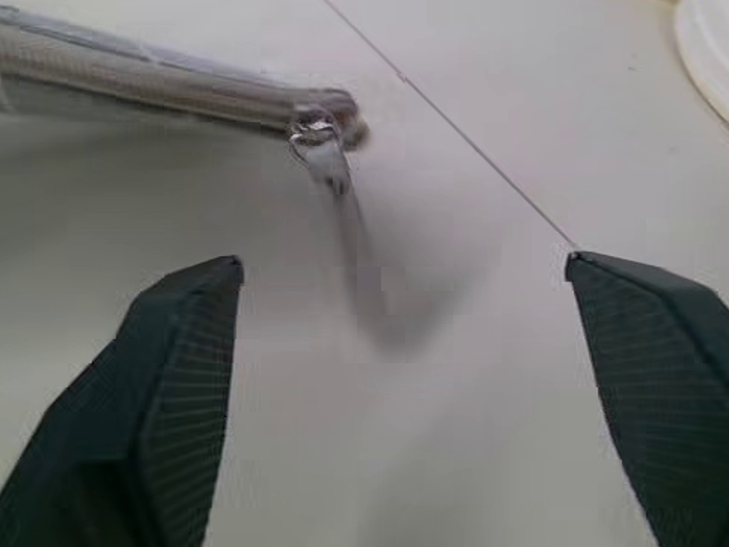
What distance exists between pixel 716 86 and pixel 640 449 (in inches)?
10.28

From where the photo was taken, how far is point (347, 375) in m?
0.152

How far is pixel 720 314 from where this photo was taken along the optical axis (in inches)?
2.82

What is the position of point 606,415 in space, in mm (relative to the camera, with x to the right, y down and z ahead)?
(36, 21, 90)

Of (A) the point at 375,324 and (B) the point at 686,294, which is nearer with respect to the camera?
(B) the point at 686,294

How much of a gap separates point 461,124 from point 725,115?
129 mm

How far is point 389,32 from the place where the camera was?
0.895 ft

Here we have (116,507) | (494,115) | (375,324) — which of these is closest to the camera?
(116,507)

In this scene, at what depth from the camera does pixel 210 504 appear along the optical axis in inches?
3.06

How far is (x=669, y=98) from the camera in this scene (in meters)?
0.272

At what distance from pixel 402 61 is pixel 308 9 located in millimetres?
56

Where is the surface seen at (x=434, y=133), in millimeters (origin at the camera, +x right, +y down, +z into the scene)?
(28, -56, 234)

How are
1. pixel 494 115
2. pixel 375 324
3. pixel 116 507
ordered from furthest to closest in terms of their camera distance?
pixel 494 115, pixel 375 324, pixel 116 507

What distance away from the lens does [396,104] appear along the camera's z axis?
242 mm

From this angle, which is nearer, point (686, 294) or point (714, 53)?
point (686, 294)

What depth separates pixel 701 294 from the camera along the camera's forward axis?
0.245ft

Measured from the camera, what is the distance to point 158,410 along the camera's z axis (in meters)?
0.062

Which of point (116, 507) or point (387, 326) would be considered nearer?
point (116, 507)

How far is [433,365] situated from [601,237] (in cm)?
9.2

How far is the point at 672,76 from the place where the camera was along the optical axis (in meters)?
0.283

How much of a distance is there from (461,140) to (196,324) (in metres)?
0.180

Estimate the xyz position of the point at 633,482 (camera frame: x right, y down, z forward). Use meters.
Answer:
(0.036, 0.028, 0.080)
